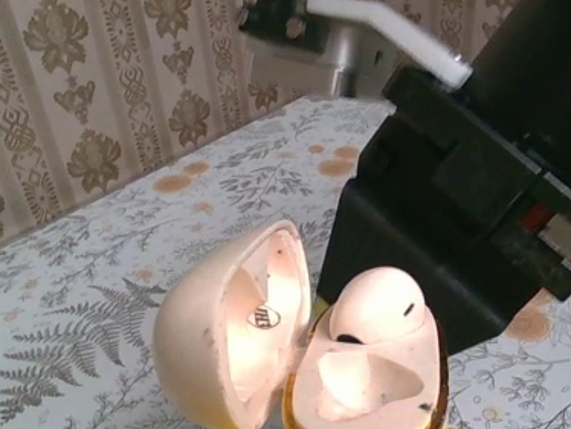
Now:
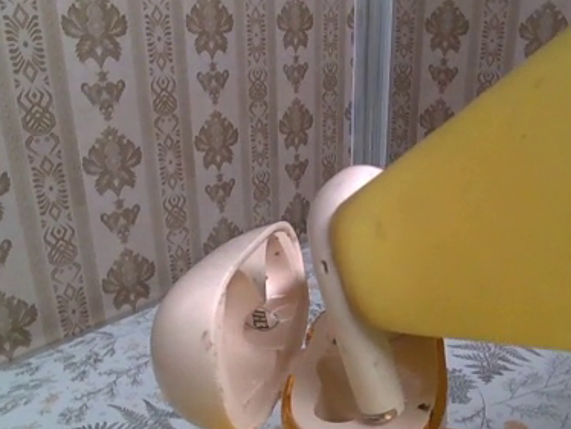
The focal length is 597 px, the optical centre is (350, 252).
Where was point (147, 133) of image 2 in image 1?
[90, 0]
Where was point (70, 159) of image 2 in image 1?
[10, 34]
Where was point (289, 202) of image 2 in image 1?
[252, 65]
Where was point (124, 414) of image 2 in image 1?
[105, 293]
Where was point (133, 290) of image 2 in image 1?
[101, 172]
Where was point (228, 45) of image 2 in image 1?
out of view
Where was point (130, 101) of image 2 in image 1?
out of view
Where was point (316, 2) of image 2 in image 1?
out of view
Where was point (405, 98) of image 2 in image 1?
out of view
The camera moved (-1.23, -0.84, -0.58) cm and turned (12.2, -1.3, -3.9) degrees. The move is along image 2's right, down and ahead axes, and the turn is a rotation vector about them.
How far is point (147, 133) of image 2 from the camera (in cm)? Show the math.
In image 1: (90, 0)
Lens distortion: small
With the camera's turn undone = (90, 0) rotated by (-12.2, 1.3, 3.9) degrees = (134, 126)
Shift in x = 134 - 147 = -13 px
Pixels from centre = 134 - 350 = -216 px
Depth = (focal length · move right - pixels from centre · move ahead) / shift = (597 · (-1.23) - (-216) · (-0.58)) / (-13) = (-734.31 - 125.28) / (-13) = -859.59 / (-13) = 66.1 cm
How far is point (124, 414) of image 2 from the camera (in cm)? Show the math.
In image 1: (105, 293)
Lens distortion: small
With the camera's turn undone = (105, 293) rotated by (-12.2, 1.3, 3.9) degrees = (106, 406)
Shift in x = 106 - 124 = -18 px
Pixels from centre = 106 - 350 = -244 px
Depth = (focal length · move right - pixels from centre · move ahead) / shift = (597 · (-1.23) - (-244) · (-0.58)) / (-18) = (-734.31 - 141.52) / (-18) = -875.83 / (-18) = 48.7 cm
